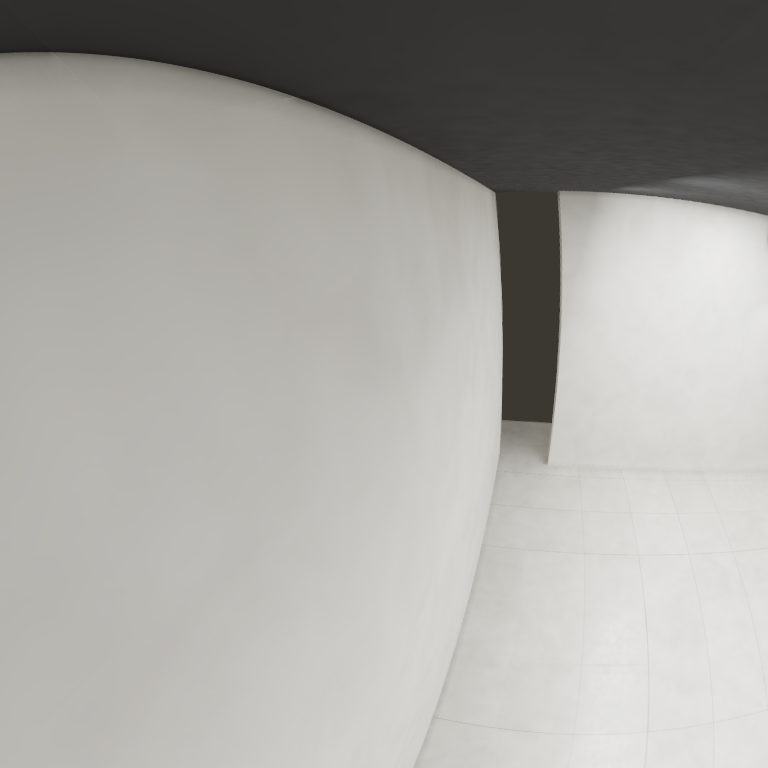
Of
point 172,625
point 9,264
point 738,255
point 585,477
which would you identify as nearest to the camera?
point 9,264

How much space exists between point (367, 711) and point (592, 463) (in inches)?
167.65

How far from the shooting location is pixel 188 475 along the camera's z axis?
28.9 centimetres

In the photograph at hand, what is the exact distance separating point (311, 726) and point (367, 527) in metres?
0.417

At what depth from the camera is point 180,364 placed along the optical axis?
0.916ft

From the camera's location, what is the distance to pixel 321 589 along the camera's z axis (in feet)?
1.670

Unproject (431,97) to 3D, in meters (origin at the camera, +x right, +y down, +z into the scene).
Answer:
(0.072, -0.431, 0.440)

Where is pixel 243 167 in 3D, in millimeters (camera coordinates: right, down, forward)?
(-145, -223, 319)

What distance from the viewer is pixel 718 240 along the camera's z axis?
8.014ft

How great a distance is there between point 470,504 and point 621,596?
199.7 centimetres

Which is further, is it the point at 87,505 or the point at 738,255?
the point at 738,255

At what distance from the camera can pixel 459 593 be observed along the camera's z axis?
7.070 ft

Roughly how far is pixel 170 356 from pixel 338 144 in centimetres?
42.4

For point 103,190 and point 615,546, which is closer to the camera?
point 103,190

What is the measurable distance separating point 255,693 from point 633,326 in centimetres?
409.6

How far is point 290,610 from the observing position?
430mm

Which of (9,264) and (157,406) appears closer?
(9,264)

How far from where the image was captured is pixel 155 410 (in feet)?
0.841

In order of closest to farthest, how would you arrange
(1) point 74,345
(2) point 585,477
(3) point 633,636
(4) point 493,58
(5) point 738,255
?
(1) point 74,345, (4) point 493,58, (3) point 633,636, (5) point 738,255, (2) point 585,477

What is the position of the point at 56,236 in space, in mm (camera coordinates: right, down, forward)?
(-213, -96, 161)

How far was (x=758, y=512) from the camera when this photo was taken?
2588mm

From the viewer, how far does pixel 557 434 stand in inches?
160.21

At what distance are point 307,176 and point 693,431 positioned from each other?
488.7cm
